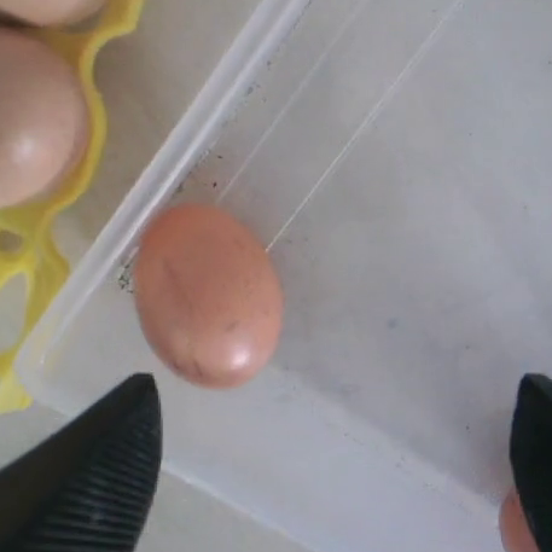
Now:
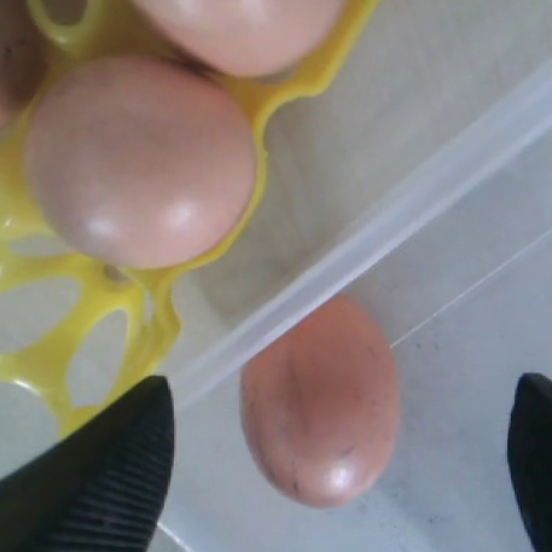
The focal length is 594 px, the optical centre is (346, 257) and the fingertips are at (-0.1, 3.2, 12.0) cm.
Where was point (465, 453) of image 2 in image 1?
[354, 330]
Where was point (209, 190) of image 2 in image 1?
[44, 124]
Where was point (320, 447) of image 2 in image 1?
[210, 329]
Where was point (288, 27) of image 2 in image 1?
out of view
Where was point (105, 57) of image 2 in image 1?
out of view
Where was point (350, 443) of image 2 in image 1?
[233, 320]
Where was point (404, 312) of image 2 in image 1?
[271, 214]
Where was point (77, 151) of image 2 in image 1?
out of view
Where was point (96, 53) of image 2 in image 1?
out of view
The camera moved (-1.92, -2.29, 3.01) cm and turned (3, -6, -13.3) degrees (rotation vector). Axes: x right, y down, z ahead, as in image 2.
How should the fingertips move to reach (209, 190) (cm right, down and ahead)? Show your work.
Match in image 1: (44, 124)
Lens distortion: small
Corrected for the turn = (44, 124) rotated by (-3, 6, 13.3) degrees = (154, 106)
Parallax in y = 106 - 190 = -84 px
Pixels from centre = 106 - 257 = -151 px
Depth = (focal length × move down - pixels from centre × move ahead) / parallax = (594 × (-2.29) - (-151) × 3.01) / (-84) = (-1360.26 - (-454.51)) / (-84) = -905.75 / (-84) = 10.8 cm
Right of the camera = (x - centre x) × depth / focal length = (209 - 346) × 10.8 / 594 = -2.5 cm
Down from the camera = (y - centre y) × depth / focal length = (190 - 257) × 10.8 / 594 = -1.2 cm
From the fingertips = (right, down, depth) - fingertips = (-2.5, -1.2, 10.8) - (-0.1, 3.2, 12.0) = (-2.4, -4.4, -1.2) cm
If I closed now, would that point be between the fingertips? no
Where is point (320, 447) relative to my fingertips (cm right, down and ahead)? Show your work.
Match in image 1: (210, 329)
Lens distortion: small
Corrected for the turn = (210, 329) rotated by (-3, 6, 13.3) degrees = (257, 333)
Parallax in y = 333 - 447 = -114 px
Pixels from centre = 333 - 257 = 76 px
Depth = (focal length × move down - pixels from centre × move ahead) / parallax = (594 × (-2.29) - 76 × 3.01) / (-114) = (-1360.26 - 228.76) / (-114) = -1589.02 / (-114) = 13.9 cm
Right of the camera = (x - centre x) × depth / focal length = (320 - 346) × 13.9 / 594 = -0.6 cm
Down from the camera = (y - centre y) × depth / focal length = (447 - 257) × 13.9 / 594 = 4.4 cm
From the fingertips = (right, down, depth) - fingertips = (-0.6, 4.4, 13.9) - (-0.1, 3.2, 12.0) = (-0.5, 1.2, 1.9) cm
If I closed now, would that point be between the fingertips? no
